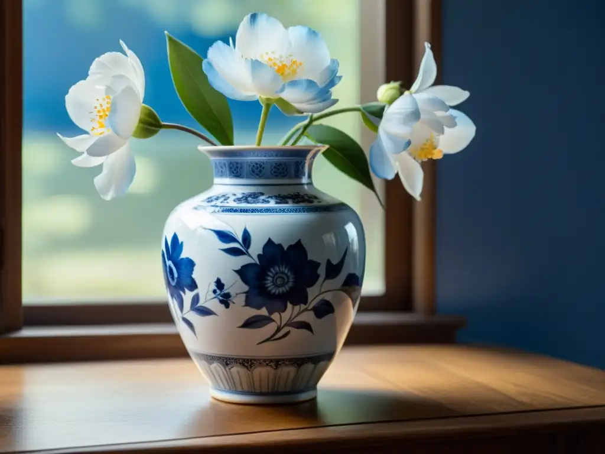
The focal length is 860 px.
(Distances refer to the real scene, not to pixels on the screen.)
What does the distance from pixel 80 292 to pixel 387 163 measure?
0.67 metres

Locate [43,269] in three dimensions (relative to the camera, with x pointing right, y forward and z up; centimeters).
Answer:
(-45, 147, -7)

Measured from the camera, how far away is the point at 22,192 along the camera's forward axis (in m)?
1.41

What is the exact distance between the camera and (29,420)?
3.28 feet

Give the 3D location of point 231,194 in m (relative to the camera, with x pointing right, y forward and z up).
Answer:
(-0.09, 1.05, 0.04)

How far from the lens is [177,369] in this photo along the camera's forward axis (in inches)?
52.3

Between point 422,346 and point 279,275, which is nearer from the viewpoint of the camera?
point 279,275

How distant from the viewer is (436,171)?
156cm

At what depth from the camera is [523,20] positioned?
1.60 meters

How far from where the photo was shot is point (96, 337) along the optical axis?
140 centimetres

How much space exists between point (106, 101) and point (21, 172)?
38 centimetres

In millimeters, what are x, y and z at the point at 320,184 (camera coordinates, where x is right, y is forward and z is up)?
(33, 1586, 78)

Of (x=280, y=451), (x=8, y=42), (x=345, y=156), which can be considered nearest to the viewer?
(x=280, y=451)

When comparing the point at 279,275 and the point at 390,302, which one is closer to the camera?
the point at 279,275

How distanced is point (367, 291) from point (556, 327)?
0.38m

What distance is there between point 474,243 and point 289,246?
0.68 metres

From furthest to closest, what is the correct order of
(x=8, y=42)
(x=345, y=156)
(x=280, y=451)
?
(x=8, y=42), (x=345, y=156), (x=280, y=451)

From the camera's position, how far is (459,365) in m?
1.35

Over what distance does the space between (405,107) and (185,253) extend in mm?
317

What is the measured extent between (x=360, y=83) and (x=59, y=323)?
2.28 ft

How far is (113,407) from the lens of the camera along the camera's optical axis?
42.2 inches

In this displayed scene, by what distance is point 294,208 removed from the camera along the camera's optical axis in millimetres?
1026
